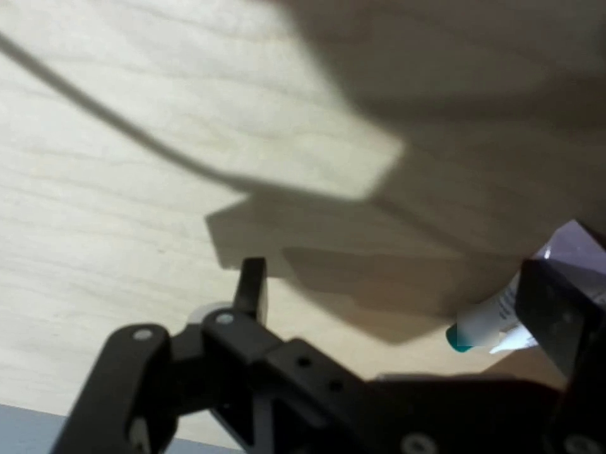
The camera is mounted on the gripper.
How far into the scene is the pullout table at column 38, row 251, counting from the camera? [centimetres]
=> about 17.7 cm
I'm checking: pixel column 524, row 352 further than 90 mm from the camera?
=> yes
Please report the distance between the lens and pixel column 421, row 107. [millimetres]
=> about 125 mm
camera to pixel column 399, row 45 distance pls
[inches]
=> about 4.5 in
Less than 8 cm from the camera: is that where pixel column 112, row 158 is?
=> no
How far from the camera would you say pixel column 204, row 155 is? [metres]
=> about 0.140 m
